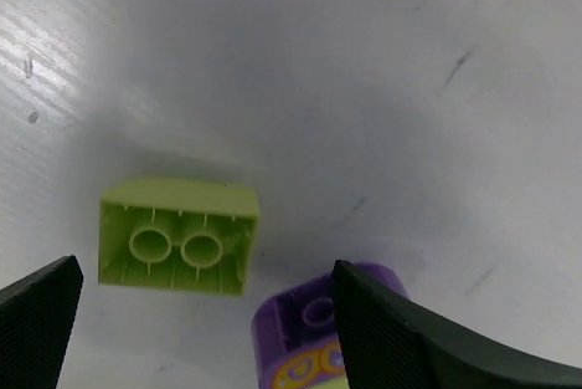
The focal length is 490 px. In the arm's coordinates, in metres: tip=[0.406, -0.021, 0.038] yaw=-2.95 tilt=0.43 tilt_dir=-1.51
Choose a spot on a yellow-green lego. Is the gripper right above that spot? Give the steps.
Yellow-green lego: pixel (173, 234)
Where the gripper would land: (203, 260)
Offset right in the picture: about -0.009 m
Offset up in the picture: about 0.009 m
Picture right, in the arm's axes = (cos(yaw), sin(yaw)) = (cos(-2.95), sin(-2.95)) = (-0.982, -0.190)
Picture up, in the arm's axes = (-sin(yaw), cos(yaw)) = (0.190, -0.982)
Move = offset right * picture right + offset up * picture up = -0.009 * (-0.982, -0.190) + 0.009 * (0.190, -0.982) = (0.011, -0.007) m
Goal = tip + move = (0.406, -0.021) + (0.011, -0.007) = (0.417, -0.028) m
Length of the move = sqrt(0.011^2 + (-0.007)^2) = 0.013 m
Lined up (within 0.02 m)? 0.013 < 0.02, so yes
